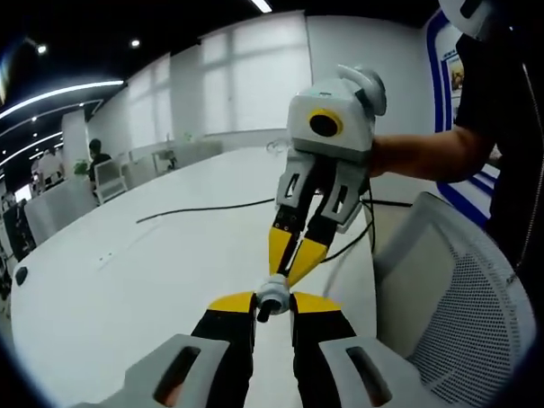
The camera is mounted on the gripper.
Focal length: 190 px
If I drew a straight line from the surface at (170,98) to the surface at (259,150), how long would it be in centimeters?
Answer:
231 centimetres
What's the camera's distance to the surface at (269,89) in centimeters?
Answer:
221 centimetres
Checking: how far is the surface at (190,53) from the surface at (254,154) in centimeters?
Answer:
248 centimetres
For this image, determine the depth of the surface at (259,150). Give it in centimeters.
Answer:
186 centimetres
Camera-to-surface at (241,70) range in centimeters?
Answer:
218 centimetres
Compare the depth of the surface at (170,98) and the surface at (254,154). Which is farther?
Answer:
the surface at (170,98)
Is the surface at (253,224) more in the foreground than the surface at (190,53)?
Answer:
yes
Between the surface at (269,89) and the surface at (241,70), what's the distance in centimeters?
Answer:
53 centimetres
